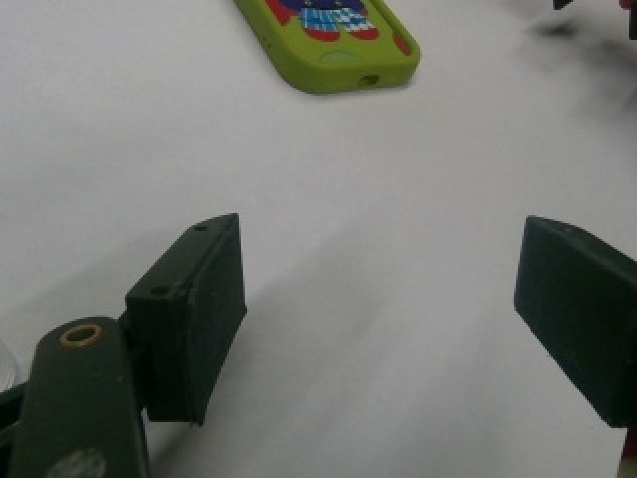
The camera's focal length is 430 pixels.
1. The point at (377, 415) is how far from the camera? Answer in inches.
4.9 inches
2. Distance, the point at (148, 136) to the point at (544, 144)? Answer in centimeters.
19.7 centimeters
